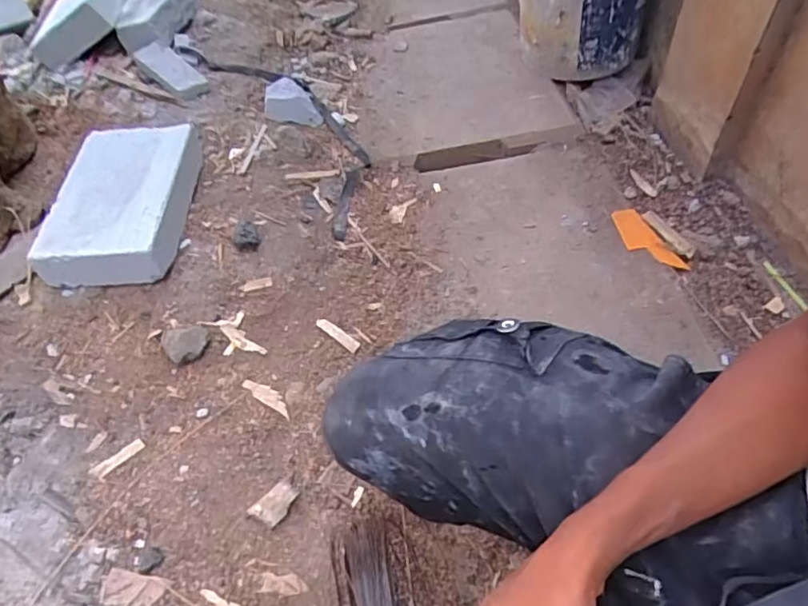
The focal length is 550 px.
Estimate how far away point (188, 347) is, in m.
0.81
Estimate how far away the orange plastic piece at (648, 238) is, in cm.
96.9
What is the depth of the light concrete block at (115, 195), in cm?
97.3
